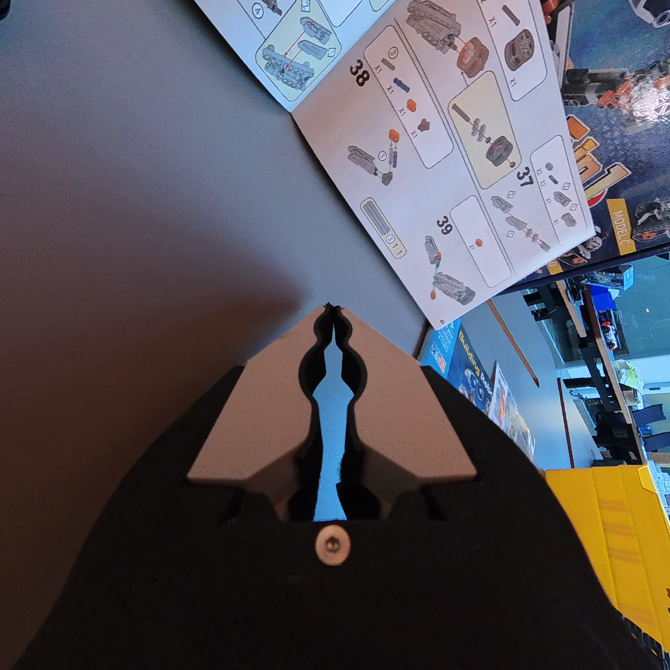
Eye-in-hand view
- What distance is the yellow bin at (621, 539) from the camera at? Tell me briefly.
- Somewhere near 12.2 inches.
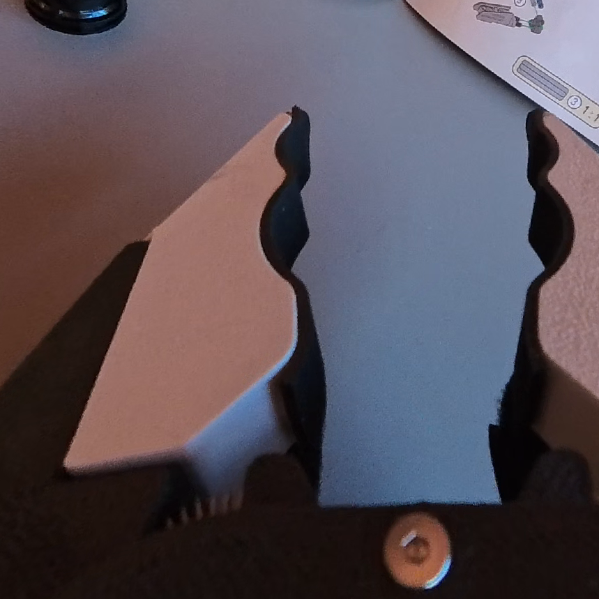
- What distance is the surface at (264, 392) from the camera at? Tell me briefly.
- Somewhere near 3.0 inches.
